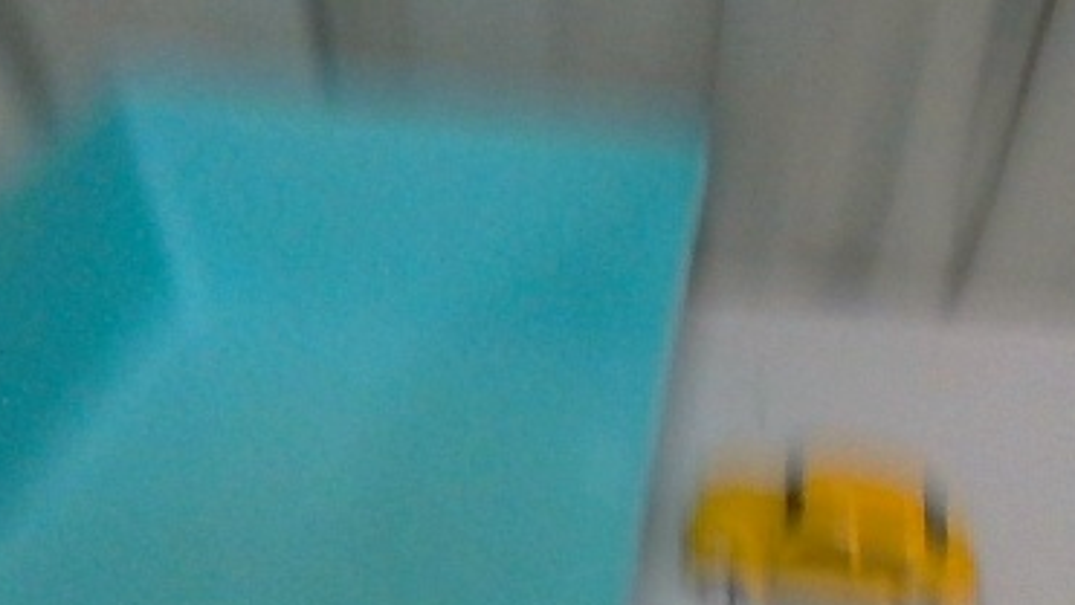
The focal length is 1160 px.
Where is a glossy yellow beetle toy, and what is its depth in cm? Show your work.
Position in the image: (833, 531)
Endpoints: (689, 526), (972, 547)
Apparent size = √((972 - 689)² + (547 - 526)²) = 284 px
Physical size ≈ 9.9 cm
Depth = focal length · physical size / apparent size = 1160 · 9.9 / 284 = 40.4 cm
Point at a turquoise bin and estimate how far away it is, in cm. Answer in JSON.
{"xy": [221, 319], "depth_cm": 46.7}
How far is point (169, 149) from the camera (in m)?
0.456
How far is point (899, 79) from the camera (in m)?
0.488
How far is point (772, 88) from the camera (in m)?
0.494
